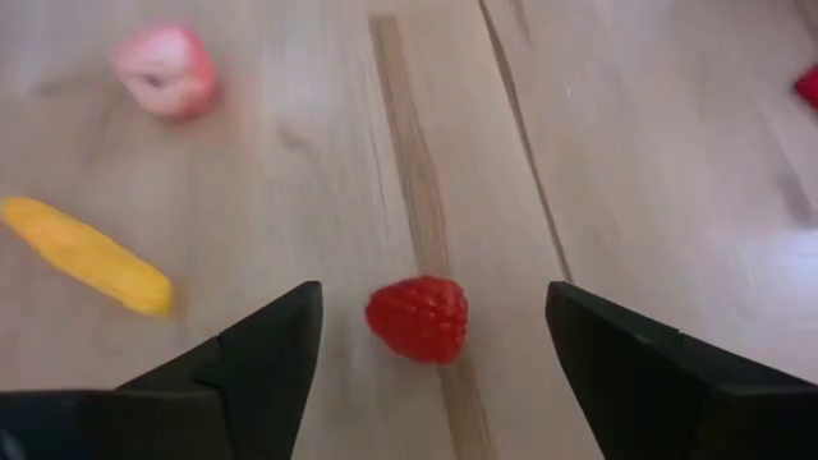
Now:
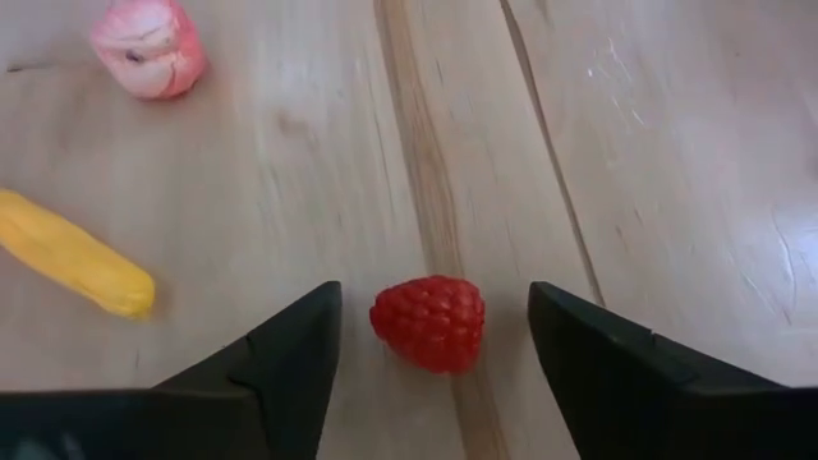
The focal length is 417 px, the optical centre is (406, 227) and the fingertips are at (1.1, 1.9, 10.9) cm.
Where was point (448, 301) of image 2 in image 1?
[434, 298]
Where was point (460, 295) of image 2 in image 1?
[445, 294]
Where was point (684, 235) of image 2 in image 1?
[655, 246]
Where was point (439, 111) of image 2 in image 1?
[429, 127]
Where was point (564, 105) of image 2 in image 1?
[545, 122]
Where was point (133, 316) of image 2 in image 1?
[154, 313]
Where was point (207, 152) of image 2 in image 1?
[218, 165]
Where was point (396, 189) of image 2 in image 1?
[390, 198]
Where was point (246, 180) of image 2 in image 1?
[253, 191]
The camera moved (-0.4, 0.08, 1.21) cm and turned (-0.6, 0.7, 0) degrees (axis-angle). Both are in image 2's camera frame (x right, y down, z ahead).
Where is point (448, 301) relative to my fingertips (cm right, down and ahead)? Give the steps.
Match in image 1: (434, 298)
Lens distortion: small
Without the rotation = (434, 298) rotated by (0.6, -0.7, 0) degrees = (429, 293)
Parallax in x = 429 − 448 = -19 px
Pixels from centre = 429 − 406 = 23 px
Depth = (focal length × move right − pixels from centre × move ahead) ÷ parallax = (417 × (-0.4) − 23 × 1.21) ÷ (-19) = (-166.8 − 27.83) ÷ (-19) = -194.63 ÷ (-19) = 10.2 cm
Right of the camera = (x − centre x) × depth ÷ focal length = (448 − 406) × 10.2 ÷ 417 = 1.0 cm
Down from the camera = (y − centre y) × depth ÷ focal length = (301 − 227) × 10.2 ÷ 417 = 1.8 cm
Offset = (right, down, depth) − fingertips = (1.0, 1.8, 10.2) − (1.1, 1.9, 10.9) = (-0.1, -0.1, -0.7) cm
Would closing now pinch that exact spot? yes
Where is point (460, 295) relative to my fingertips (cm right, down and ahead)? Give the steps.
Match in image 1: (445, 294)
Lens distortion: small
Without the rotation = (445, 294) rotated by (0.6, -0.7, 0) degrees = (440, 289)
Parallax in x = 440 − 460 = -20 px
Pixels from centre = 440 − 406 = 34 px
Depth = (focal length × move right − pixels from centre × move ahead) ÷ parallax = (417 × (-0.4) − 34 × 1.21) ÷ (-20) = (-166.8 − 41.14) ÷ (-20) = -207.94 ÷ (-20) = 10.4 cm
Right of the camera = (x − centre x) × depth ÷ focal length = (460 − 406) × 10.4 ÷ 417 = 1.3 cm
Down from the camera = (y − centre y) × depth ÷ focal length = (295 − 227) × 10.4 ÷ 417 = 1.7 cm
Offset = (right, down, depth) − fingertips = (1.3, 1.7, 10.4) − (1.1, 1.9, 10.9) = (0.2, -0.2, -0.5) cm
Would closing now pinch that exact spot? yes
